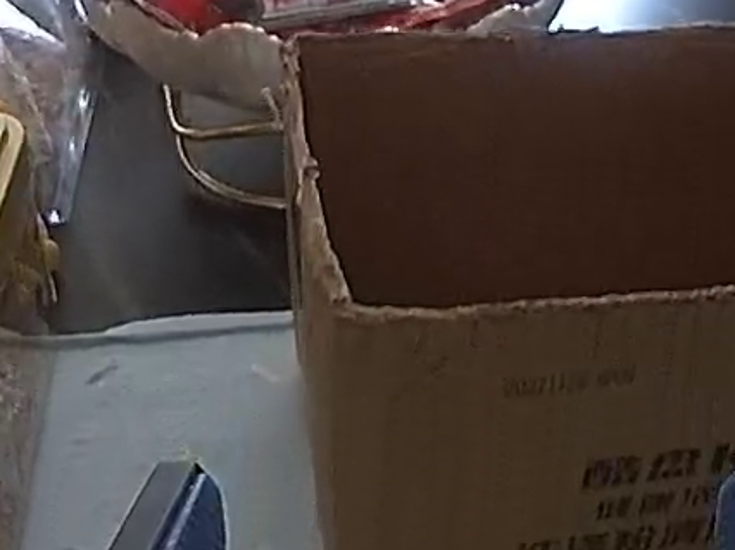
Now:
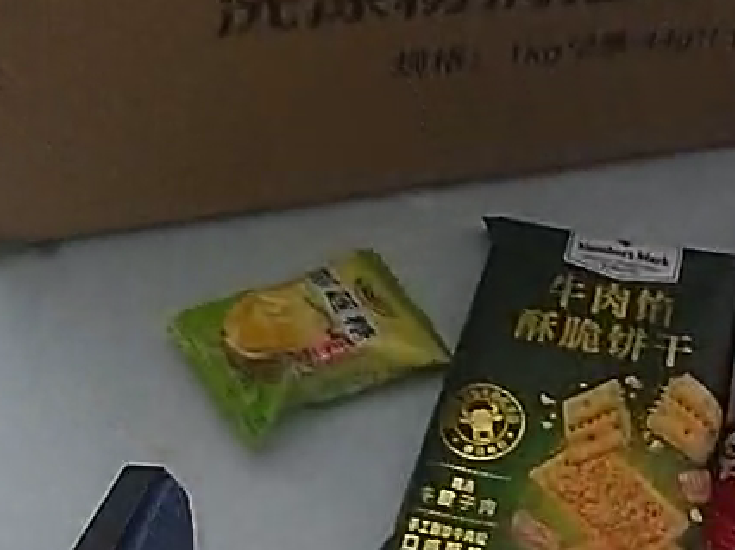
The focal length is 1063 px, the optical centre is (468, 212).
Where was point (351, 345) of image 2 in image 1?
out of view
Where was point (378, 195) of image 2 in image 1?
out of view
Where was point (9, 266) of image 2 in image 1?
out of view
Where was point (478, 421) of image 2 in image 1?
out of view
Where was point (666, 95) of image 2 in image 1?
out of view
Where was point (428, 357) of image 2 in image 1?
out of view
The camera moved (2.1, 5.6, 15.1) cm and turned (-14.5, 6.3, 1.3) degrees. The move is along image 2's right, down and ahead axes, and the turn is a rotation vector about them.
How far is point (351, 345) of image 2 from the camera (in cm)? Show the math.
Same point in image 1: out of view, so can't triangulate
Depth by eye ~ 17.3 cm
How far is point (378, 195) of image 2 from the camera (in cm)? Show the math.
Same point in image 1: out of view, so can't triangulate
Depth by eye ~ 21.3 cm
